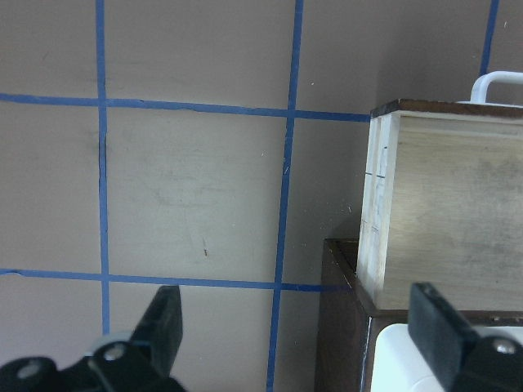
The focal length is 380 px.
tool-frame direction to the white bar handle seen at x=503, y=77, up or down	up
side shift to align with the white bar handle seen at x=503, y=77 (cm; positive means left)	-19
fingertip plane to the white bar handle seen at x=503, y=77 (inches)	8
